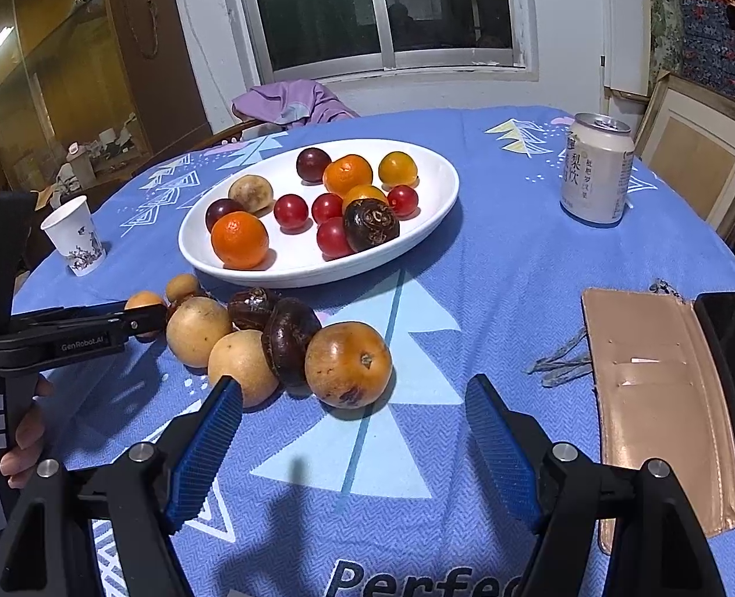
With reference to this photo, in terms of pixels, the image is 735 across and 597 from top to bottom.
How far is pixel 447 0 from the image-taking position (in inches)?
39.95

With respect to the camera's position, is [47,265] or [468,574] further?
[47,265]

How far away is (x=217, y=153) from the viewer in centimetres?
57.1

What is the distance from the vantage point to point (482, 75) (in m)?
1.115

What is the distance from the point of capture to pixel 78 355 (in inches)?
5.69

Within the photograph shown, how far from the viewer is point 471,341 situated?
0.202 meters

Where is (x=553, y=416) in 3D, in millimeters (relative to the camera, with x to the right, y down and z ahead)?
(93, 60, 156)

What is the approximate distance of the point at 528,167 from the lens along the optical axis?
363 mm

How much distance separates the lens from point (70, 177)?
3.269ft

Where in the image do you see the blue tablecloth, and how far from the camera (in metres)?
(498, 262), 0.251 metres

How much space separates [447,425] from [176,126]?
56.90 inches

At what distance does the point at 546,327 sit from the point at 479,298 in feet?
0.160

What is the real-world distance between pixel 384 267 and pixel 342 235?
41 mm

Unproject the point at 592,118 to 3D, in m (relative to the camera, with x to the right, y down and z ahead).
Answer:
(0.197, -0.153, 0.237)

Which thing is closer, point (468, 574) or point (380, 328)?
point (468, 574)

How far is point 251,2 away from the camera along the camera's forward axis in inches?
41.93

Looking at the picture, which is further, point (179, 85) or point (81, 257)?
point (179, 85)

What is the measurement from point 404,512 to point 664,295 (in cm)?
22.1
